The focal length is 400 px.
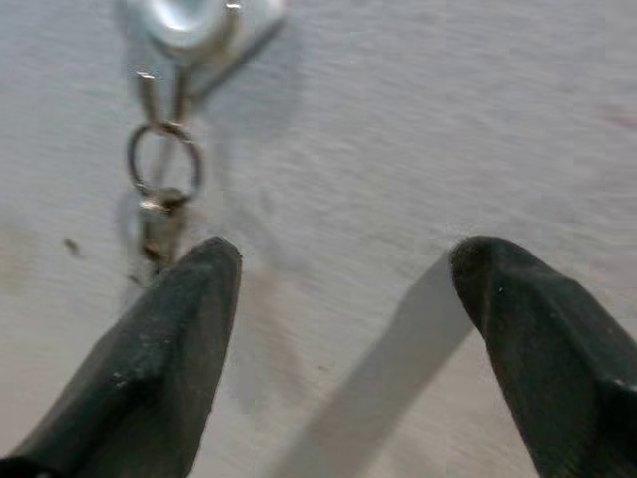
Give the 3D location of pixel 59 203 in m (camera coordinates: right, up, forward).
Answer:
(-0.096, 0.011, 0.150)

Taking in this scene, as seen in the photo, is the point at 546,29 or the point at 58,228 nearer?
the point at 546,29

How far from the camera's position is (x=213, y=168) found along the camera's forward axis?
11.9 cm

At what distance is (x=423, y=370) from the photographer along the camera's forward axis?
4.68 inches

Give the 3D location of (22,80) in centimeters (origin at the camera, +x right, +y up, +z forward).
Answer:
(-9.9, 5.1, 13.6)

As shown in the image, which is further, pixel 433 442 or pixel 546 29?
pixel 433 442

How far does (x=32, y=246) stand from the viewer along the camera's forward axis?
0.541ft

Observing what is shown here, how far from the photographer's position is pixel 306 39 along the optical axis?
0.323ft

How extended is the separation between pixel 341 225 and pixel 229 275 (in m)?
0.04

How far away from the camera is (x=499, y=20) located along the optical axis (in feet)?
0.27

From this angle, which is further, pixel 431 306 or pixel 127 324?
pixel 431 306

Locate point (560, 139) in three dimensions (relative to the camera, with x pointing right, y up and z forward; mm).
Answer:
(53, 20, 86)

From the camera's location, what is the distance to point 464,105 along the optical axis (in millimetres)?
91

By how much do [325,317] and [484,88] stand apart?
7.7 cm

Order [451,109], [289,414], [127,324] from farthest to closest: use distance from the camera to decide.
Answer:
1. [289,414]
2. [451,109]
3. [127,324]

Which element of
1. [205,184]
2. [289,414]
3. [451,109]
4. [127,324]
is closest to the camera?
[127,324]

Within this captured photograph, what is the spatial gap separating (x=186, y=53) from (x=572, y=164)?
0.317ft

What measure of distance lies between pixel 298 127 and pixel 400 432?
10.1 cm

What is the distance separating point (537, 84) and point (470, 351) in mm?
69

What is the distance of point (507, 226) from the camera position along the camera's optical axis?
0.10 metres

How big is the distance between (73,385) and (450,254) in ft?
0.28

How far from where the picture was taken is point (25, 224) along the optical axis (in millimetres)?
162

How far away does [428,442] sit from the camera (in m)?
0.13
